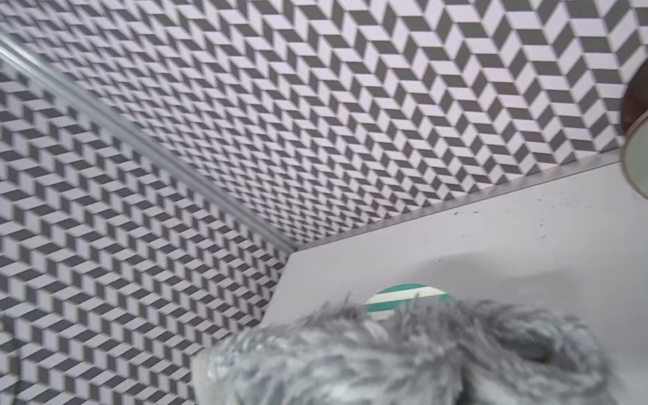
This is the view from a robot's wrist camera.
Operator: How far does the camera sit from pixel (605,75)?
A: 14.6 inches B: 7.1 inches
Robot: A
Operator: How far does the camera sit from pixel (293,297)?
A: 43.9 inches B: 30.3 inches
Robot: B
Operator: How far does the camera sit from pixel (363,6)?
A: 16.5 inches B: 24.6 inches C: 36.6 inches
Robot: A
Operator: How far does the camera sit from pixel (277,65)?
A: 10.2 inches B: 21.1 inches
Robot: B
Operator: How far does the camera sit from pixel (586,25)?
A: 13.6 inches B: 84.9 inches C: 46.1 inches D: 25.0 inches
Robot: A
